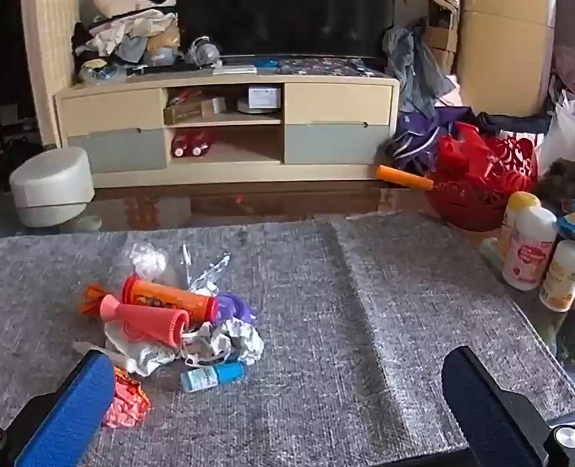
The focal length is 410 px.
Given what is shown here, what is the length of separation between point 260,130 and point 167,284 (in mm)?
1586

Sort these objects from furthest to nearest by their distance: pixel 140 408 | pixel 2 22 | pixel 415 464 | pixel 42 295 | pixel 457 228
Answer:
pixel 2 22 → pixel 457 228 → pixel 42 295 → pixel 140 408 → pixel 415 464

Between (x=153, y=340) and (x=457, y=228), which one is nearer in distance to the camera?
(x=153, y=340)

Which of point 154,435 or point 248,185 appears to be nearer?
point 154,435

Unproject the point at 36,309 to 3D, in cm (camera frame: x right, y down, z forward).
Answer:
(-30.8, 9.2, 42.1)

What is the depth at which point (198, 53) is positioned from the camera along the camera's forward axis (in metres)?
1.693

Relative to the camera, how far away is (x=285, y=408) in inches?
12.92

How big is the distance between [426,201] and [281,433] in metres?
0.492

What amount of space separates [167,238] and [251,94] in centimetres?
117.3

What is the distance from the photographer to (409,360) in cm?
37.5

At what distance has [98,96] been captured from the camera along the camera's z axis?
4.931 ft

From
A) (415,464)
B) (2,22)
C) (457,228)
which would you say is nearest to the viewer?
(415,464)

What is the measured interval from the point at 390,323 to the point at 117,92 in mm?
1525

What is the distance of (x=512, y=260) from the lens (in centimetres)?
47.4

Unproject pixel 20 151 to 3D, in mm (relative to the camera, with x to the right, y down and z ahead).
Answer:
(-1456, -460, 1835)

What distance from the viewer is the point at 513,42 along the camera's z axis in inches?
60.70

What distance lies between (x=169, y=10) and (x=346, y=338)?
1811mm

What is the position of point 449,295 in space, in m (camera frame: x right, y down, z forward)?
(0.199, 0.075, 0.465)

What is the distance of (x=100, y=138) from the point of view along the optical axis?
62.44 inches

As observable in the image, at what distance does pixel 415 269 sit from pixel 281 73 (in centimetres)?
127.2

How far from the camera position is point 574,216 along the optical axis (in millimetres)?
415

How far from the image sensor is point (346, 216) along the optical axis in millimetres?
632

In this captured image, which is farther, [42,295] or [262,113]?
[262,113]
